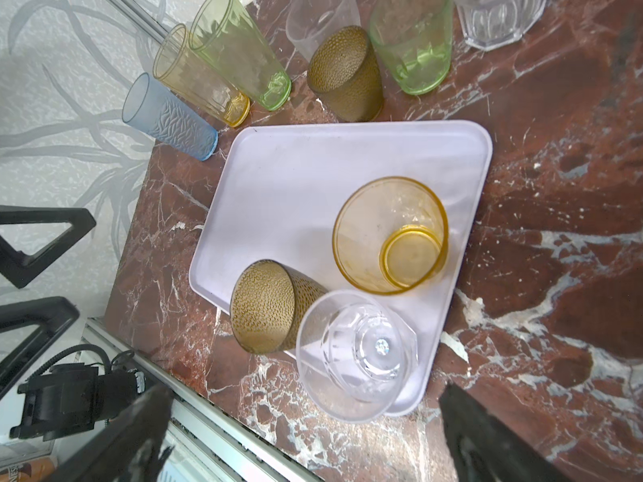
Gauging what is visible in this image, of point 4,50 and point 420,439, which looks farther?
point 4,50

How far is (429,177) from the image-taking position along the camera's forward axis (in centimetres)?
29.0

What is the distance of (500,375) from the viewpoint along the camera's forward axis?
8.90 inches

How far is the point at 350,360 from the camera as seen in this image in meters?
0.27

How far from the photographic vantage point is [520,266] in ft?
0.78

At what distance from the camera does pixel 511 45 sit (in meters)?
0.28

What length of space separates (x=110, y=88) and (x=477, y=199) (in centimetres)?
84.2

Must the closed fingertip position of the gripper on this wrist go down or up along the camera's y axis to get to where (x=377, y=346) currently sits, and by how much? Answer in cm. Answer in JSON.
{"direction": "down", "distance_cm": 4.5}

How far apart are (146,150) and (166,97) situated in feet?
1.28

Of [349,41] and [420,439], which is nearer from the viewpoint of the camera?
[420,439]

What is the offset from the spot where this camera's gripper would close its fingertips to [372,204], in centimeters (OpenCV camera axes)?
(4.9, -8.1, 14.2)

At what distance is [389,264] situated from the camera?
0.29 m

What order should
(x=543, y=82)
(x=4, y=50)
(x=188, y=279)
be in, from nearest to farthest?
(x=543, y=82) < (x=188, y=279) < (x=4, y=50)

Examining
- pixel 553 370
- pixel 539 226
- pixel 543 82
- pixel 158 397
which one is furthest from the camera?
pixel 543 82

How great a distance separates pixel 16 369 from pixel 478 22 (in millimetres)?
419

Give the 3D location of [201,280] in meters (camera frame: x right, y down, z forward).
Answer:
(-0.202, 0.062, 0.440)

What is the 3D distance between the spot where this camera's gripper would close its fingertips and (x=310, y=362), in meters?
0.13

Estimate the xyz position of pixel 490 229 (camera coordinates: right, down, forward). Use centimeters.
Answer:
(14.9, -0.9, 25.4)

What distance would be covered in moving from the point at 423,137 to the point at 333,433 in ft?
1.00

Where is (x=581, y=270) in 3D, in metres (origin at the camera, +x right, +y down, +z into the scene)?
(0.194, 0.021, 0.218)

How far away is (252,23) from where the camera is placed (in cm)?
35.5

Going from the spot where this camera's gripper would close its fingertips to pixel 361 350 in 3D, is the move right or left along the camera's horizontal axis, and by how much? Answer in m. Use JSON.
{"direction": "right", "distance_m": 0.045}

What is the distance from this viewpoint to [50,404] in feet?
1.08

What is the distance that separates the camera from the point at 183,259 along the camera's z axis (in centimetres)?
48.5

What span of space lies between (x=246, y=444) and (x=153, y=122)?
0.46 meters

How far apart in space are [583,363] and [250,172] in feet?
1.40

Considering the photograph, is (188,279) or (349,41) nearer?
(349,41)
